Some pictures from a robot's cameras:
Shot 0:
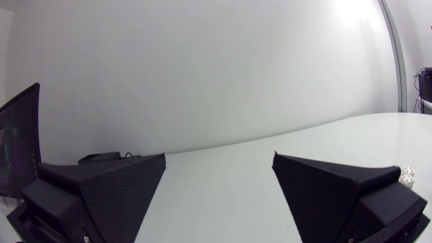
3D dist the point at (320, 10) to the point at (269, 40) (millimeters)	405
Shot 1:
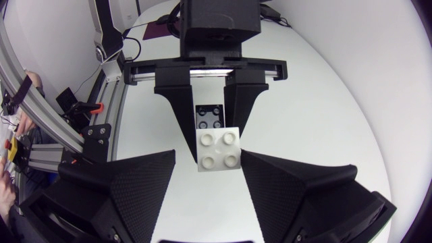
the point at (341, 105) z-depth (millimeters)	412
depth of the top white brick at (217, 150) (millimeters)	109
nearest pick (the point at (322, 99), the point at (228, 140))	point at (228, 140)
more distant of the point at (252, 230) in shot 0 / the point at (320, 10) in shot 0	point at (320, 10) in shot 0
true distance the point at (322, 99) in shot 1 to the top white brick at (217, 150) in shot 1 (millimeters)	498
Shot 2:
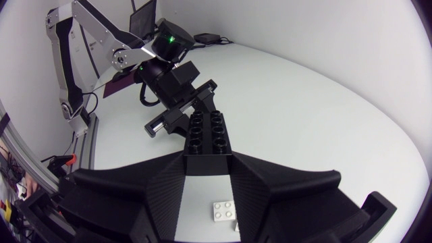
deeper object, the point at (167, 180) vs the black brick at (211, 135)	black brick at (211, 135)
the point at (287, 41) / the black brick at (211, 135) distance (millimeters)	717
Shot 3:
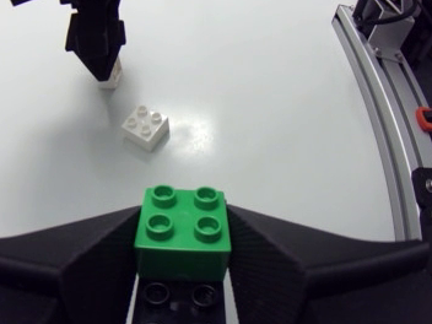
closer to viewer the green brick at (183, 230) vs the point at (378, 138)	green brick at (183, 230)
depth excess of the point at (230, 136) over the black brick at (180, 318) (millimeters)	182
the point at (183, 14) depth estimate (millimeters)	349
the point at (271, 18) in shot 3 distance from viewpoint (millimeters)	362
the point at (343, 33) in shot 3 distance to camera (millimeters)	345
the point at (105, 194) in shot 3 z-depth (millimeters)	226
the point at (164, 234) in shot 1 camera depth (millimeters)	212
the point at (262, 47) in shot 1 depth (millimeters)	581
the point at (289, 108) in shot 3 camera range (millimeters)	287
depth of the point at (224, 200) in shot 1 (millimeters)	259
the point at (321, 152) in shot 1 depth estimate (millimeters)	313
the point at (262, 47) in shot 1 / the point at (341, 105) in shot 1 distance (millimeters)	399
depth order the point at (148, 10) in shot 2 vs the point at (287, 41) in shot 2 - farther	point at (148, 10) in shot 2
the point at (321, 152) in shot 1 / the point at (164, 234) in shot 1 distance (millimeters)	407
